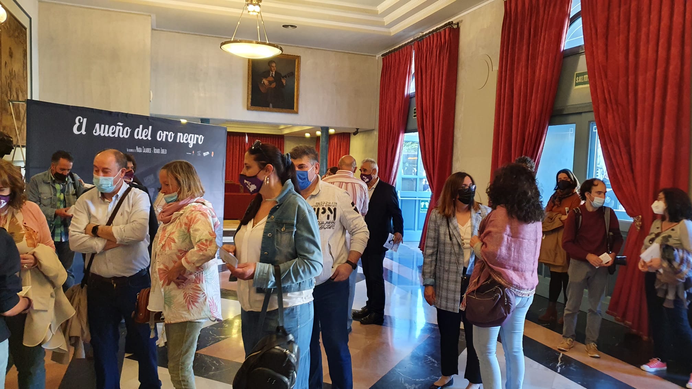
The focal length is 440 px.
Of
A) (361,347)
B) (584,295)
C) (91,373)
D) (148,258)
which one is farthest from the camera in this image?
(584,295)

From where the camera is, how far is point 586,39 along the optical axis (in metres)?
4.68

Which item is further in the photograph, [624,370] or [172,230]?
[624,370]

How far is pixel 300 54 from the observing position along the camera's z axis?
30.4ft

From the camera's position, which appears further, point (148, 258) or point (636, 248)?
point (636, 248)

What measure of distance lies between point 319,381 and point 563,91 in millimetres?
4359

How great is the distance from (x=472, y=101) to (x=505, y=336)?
5.00 m

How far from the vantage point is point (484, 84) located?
649 cm

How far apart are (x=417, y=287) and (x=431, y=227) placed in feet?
10.4

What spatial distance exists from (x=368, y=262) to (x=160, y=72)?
620 cm

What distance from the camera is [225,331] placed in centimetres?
407

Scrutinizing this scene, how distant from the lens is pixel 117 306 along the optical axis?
2.53m

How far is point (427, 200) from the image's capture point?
983cm

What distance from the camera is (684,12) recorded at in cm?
380

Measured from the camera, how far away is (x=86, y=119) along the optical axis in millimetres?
4555

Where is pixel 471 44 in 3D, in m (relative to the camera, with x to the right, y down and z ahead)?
(1.92, -2.30, 6.80)

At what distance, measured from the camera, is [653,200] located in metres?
3.98

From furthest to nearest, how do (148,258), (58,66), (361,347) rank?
(58,66)
(361,347)
(148,258)

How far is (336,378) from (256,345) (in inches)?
39.5

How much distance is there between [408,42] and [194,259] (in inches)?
289

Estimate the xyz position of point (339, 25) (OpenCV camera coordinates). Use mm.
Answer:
(-108, -3045, 8023)

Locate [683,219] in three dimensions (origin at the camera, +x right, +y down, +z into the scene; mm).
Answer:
(2512, 182, 3305)

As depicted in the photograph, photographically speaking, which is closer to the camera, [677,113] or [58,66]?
[677,113]
